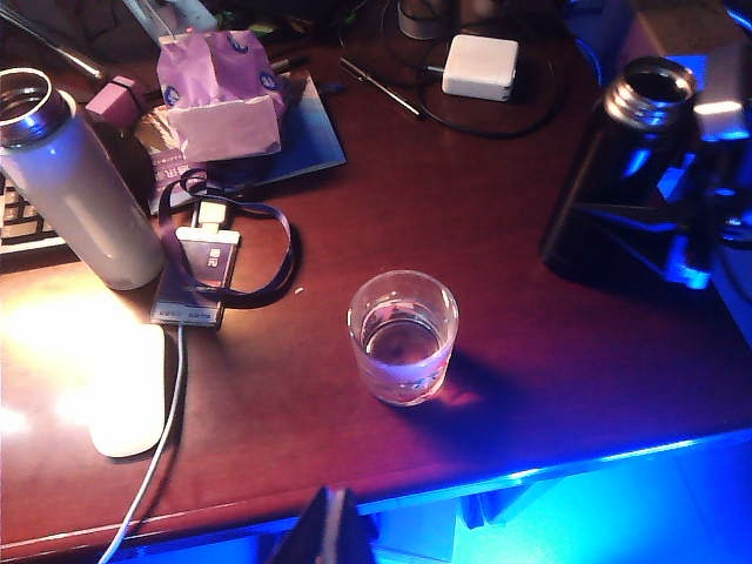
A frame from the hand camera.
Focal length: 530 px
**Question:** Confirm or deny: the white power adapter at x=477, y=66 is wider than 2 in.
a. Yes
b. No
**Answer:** a

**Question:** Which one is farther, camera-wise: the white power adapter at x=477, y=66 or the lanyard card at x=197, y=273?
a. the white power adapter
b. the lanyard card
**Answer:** a

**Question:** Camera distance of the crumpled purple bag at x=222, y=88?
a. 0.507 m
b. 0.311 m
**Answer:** a

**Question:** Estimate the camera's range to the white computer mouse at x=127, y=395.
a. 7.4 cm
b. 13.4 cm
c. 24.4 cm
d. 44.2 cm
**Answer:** d

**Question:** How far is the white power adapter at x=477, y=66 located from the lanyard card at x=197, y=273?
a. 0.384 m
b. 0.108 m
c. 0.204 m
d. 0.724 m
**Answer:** a

